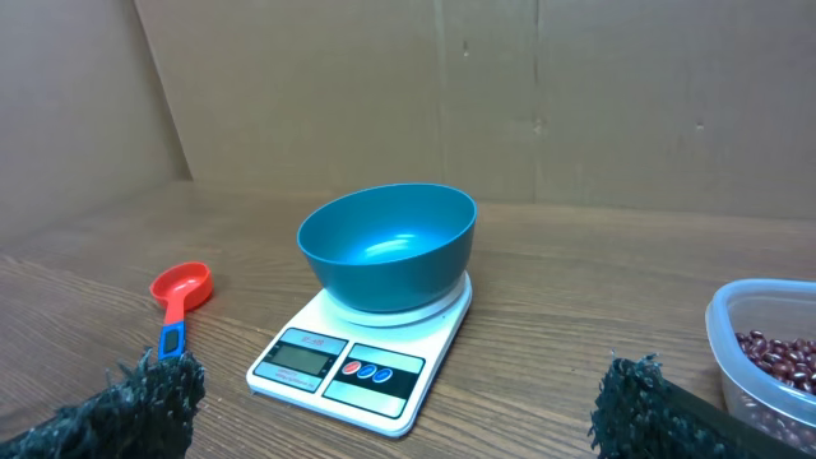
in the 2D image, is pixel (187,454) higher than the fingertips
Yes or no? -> no
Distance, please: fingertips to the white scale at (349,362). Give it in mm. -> ~262 mm
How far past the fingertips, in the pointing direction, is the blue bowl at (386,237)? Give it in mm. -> ~349 mm
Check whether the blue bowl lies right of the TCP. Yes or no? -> no
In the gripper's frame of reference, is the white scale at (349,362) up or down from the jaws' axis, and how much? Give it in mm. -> 172 mm down
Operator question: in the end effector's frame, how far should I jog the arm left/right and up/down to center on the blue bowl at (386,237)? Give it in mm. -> 22 mm left, then 133 mm down
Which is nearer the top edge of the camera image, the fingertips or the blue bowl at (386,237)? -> the blue bowl at (386,237)
